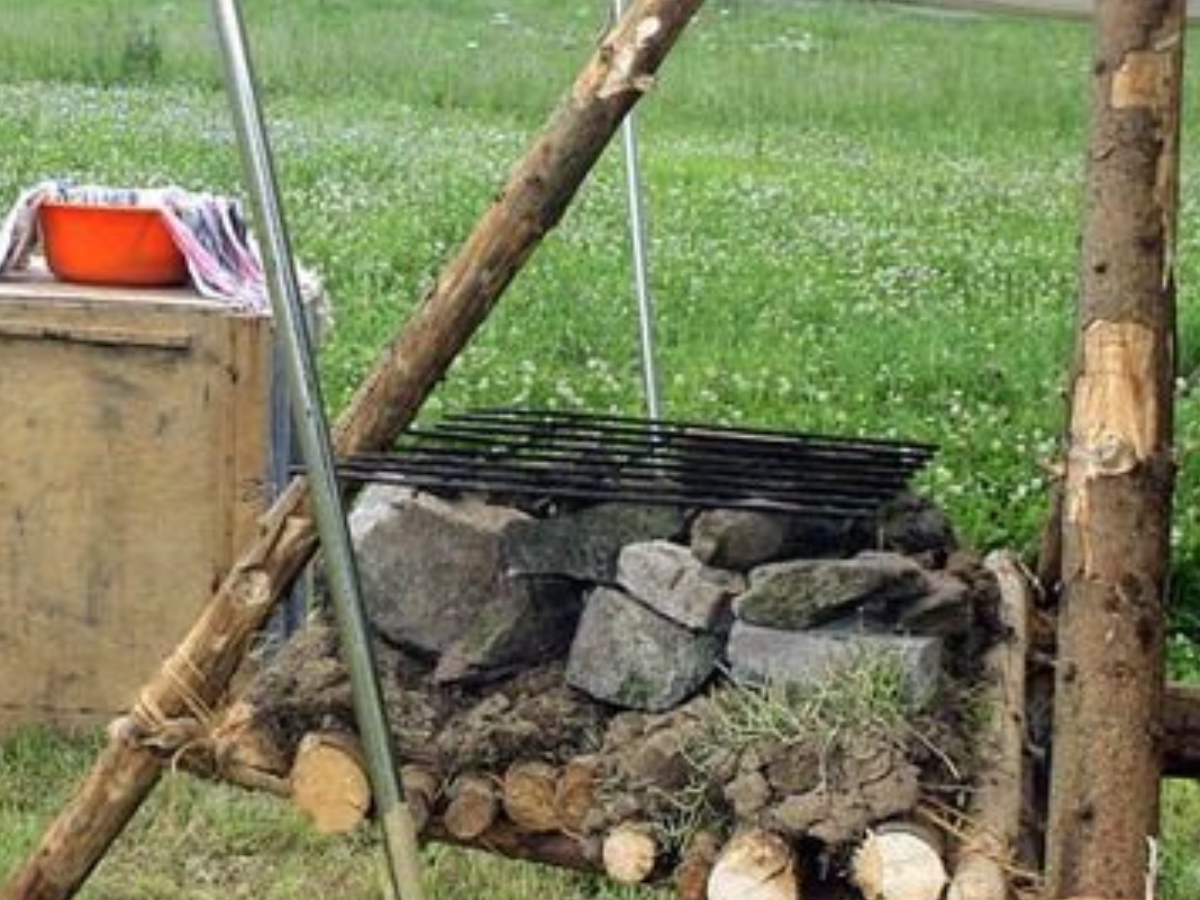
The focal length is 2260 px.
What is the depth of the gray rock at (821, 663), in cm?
304.5
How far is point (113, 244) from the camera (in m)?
5.176
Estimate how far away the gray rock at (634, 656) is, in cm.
315.9
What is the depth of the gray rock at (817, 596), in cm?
313.7
